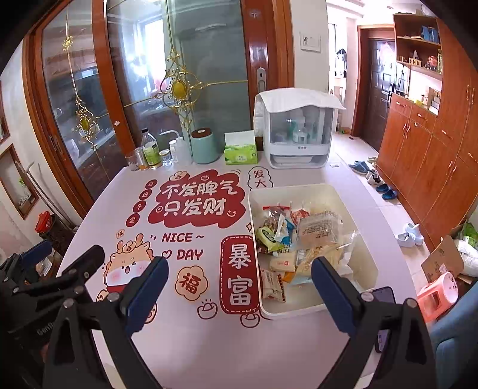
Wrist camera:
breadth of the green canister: 10.9 centimetres
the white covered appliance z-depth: 58.8 centimetres
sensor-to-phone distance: 28.7 centimetres
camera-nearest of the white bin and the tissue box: the white bin
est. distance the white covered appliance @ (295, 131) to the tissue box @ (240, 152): 23.3 centimetres
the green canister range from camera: 70.9 centimetres
